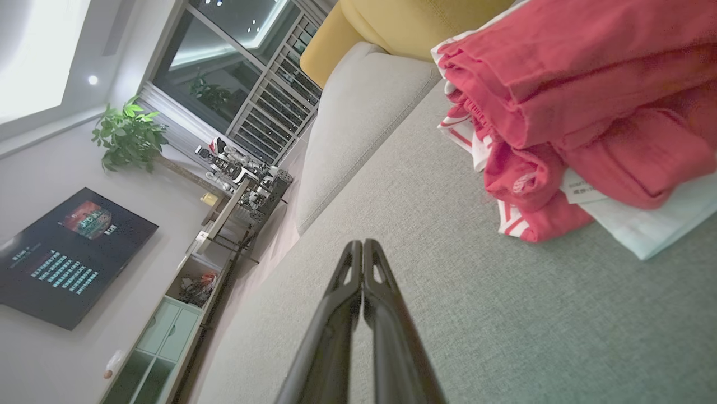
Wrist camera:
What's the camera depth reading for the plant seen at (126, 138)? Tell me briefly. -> It's 309 cm away.
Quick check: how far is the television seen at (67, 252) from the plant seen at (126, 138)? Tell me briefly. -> About 158 cm.
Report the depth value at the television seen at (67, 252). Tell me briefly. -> I'd say 212 cm.
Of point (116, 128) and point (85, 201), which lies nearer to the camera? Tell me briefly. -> Point (85, 201).
